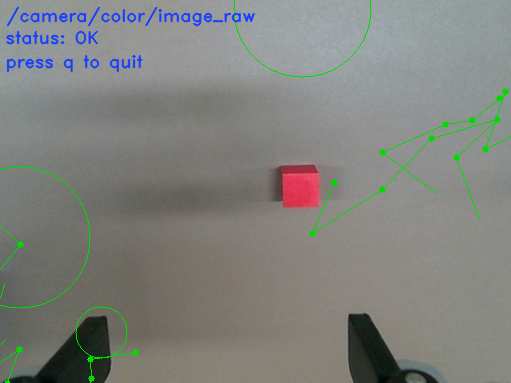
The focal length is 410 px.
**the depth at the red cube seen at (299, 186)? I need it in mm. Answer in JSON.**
{"estimate_mm": 396}

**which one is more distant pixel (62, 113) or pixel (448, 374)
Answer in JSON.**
{"estimate": "pixel (448, 374)"}

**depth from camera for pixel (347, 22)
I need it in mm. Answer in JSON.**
{"estimate_mm": 379}

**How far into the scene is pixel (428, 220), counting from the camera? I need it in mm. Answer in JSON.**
{"estimate_mm": 436}

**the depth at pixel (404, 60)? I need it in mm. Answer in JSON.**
{"estimate_mm": 388}

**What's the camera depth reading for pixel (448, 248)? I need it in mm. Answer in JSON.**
{"estimate_mm": 445}

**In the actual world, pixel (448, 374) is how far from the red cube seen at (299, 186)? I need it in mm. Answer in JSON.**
{"estimate_mm": 310}

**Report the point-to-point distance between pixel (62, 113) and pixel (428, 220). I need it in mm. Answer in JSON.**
{"estimate_mm": 401}

